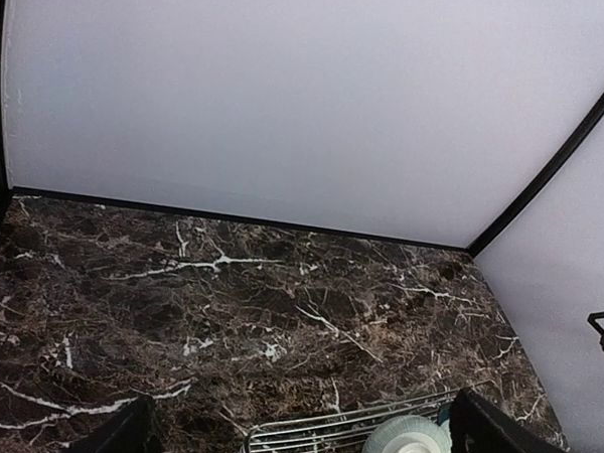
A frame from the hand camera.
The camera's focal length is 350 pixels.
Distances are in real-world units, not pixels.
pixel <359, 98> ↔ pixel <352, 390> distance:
44.2 cm
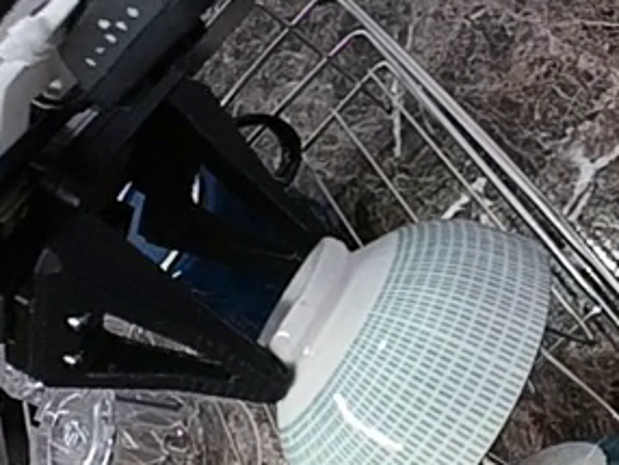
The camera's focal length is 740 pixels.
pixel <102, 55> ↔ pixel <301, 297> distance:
8.5 cm
